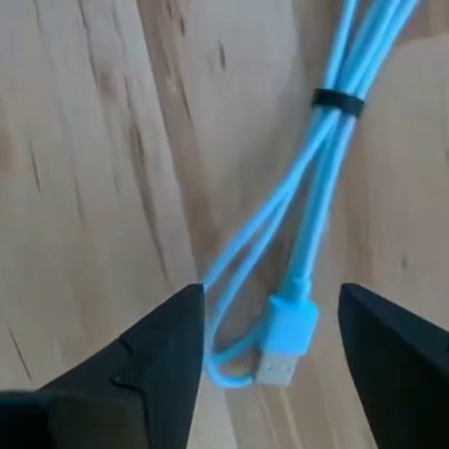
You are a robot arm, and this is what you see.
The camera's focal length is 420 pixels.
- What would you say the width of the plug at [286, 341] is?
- 1.4 cm.
